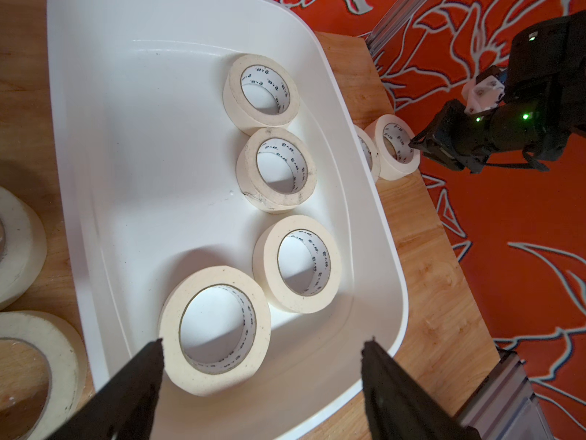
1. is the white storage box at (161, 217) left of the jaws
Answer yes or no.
Yes
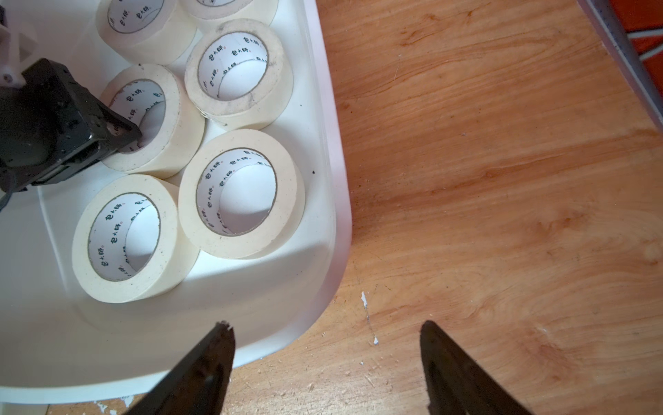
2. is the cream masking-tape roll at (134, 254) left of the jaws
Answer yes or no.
Yes
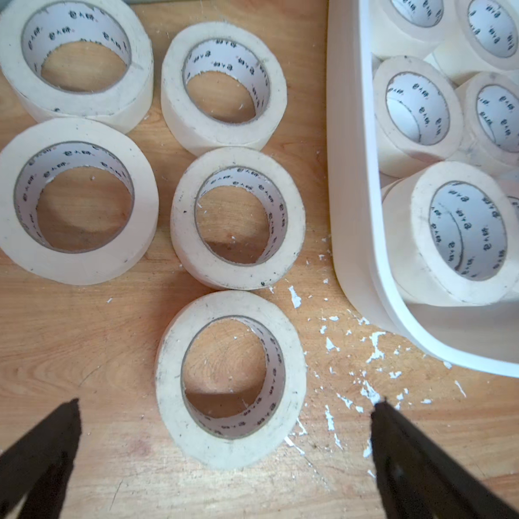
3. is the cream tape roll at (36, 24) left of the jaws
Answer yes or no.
Yes
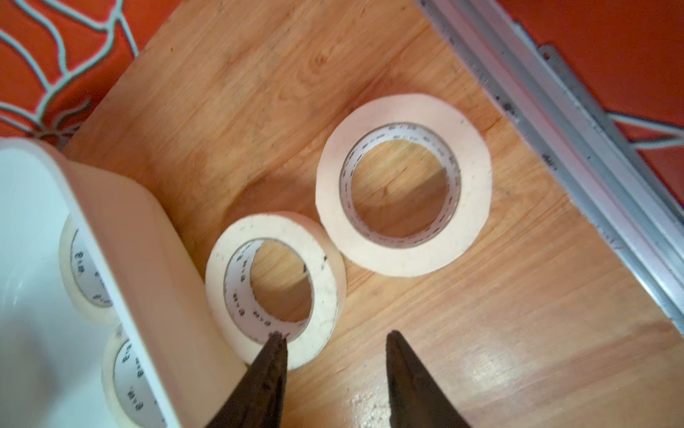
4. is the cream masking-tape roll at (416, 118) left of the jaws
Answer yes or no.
No
